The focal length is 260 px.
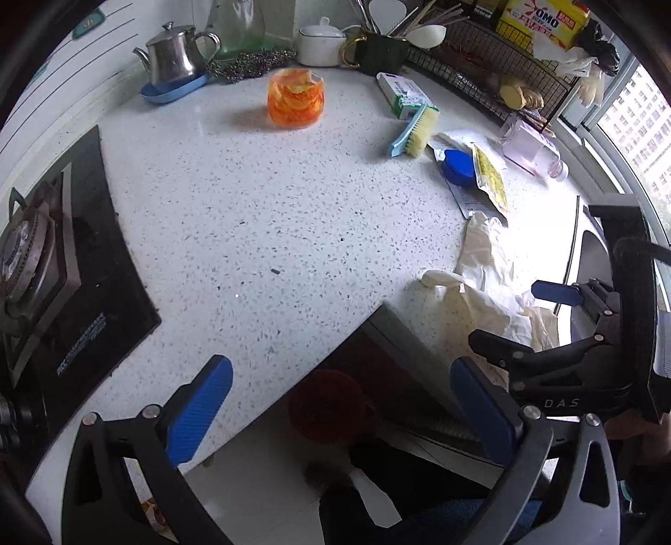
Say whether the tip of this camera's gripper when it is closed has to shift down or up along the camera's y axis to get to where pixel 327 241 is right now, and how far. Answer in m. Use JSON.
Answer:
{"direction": "up", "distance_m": 0.066}

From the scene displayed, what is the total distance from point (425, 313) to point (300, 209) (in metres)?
0.131

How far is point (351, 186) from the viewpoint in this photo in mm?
223

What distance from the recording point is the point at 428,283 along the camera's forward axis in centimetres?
19.4

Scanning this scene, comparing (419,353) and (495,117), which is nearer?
(419,353)

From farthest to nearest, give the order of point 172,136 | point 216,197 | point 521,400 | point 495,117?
point 495,117, point 172,136, point 216,197, point 521,400

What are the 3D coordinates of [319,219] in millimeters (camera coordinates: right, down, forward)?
(-16, -51, 205)

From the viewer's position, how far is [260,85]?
282mm

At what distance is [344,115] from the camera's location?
0.884 feet

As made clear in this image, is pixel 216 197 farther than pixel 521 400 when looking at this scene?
Yes

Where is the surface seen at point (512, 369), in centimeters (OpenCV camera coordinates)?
(9.9, 5.1, 11.6)

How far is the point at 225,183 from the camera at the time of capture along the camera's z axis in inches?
8.15

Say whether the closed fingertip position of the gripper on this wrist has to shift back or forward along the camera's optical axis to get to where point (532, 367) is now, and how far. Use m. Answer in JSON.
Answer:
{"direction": "back", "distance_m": 0.024}

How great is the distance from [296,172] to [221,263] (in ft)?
0.355

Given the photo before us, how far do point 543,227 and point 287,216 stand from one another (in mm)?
322

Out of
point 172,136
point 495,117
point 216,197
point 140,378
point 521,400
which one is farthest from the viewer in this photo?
point 495,117

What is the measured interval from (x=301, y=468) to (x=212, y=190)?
94.1cm

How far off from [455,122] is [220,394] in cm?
43.0

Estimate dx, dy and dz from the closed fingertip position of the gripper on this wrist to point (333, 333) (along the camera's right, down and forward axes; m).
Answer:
(-0.004, 0.001, 0.044)

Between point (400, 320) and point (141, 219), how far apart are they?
24.5 cm

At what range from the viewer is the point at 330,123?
0.846ft

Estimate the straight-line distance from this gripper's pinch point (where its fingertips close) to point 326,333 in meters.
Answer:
0.044

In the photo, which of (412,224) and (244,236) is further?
(412,224)

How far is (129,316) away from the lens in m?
0.148

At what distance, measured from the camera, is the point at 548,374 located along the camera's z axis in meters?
0.096

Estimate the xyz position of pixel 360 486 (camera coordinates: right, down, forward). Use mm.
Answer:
(78, 743, 709)

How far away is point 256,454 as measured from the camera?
2.439 feet
